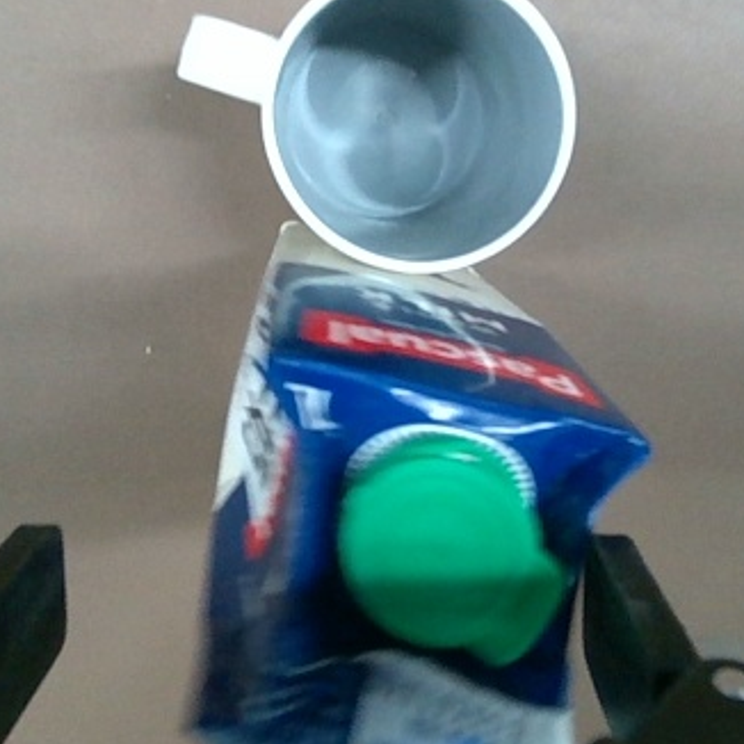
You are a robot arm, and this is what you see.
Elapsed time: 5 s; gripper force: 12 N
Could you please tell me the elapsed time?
It is 5 s.

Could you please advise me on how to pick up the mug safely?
Grasp it gently by its handle or around its sides, keeping it upright.

Depth-wise, which is further back, the cup at (421, 115) or the green cap at (443, 546)?
the cup

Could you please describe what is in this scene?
A white mug, which looks empty, and a blue and white Pascual carton with a green cap are on a plain brownish surface. Dark gripper fingers are visible at the left and right edges, with the carton between them.

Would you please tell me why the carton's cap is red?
The cap is actually green.

How much is the width of the green cap at (443, 546)?
0.030 m

